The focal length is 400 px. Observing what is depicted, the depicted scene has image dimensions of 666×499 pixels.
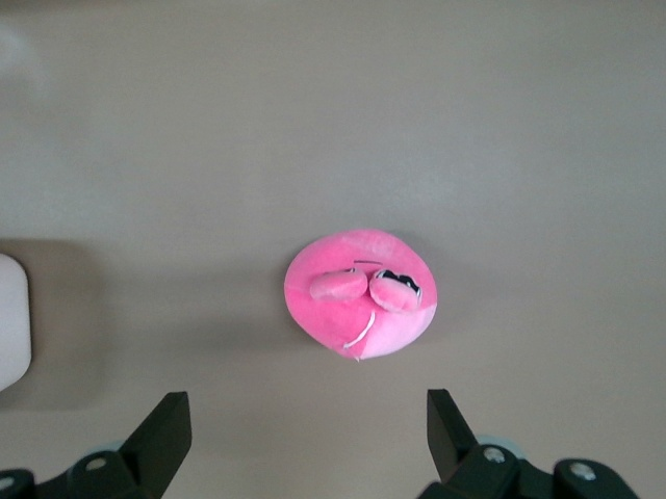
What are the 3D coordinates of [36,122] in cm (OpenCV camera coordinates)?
(-42.2, -18.3, 56.4)

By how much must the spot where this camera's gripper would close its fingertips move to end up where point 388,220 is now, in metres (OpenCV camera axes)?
(0.085, -0.102, 0.404)

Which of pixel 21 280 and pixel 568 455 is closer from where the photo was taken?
pixel 21 280

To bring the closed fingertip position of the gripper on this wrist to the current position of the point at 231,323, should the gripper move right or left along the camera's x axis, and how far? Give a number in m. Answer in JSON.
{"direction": "left", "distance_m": 0.140}

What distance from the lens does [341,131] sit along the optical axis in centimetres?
55.8

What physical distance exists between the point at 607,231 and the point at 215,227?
1.814 ft

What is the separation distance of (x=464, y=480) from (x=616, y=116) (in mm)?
624

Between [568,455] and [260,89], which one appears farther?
[568,455]

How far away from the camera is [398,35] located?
0.546 m

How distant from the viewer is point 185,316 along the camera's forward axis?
584 mm

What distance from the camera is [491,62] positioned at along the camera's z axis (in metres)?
0.546

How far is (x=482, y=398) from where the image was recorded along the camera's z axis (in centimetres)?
58.6

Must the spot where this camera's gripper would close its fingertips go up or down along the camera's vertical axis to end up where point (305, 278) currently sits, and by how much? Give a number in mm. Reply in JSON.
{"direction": "up", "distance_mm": 28}

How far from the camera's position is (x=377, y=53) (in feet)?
1.799

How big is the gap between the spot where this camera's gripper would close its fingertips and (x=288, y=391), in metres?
0.455

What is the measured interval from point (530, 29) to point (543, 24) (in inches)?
0.75

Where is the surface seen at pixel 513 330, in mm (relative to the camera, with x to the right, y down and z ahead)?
(256, 114, 577)

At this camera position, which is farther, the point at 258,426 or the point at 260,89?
the point at 258,426

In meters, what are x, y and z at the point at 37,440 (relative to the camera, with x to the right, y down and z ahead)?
(-0.448, 0.285, 0.602)

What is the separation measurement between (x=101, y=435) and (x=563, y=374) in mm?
690

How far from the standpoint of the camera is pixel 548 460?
0.591 meters

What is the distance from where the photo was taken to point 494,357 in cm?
58.1

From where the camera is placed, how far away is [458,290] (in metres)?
0.574

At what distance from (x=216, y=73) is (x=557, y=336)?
0.609 metres

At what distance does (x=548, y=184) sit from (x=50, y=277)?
72.6 cm
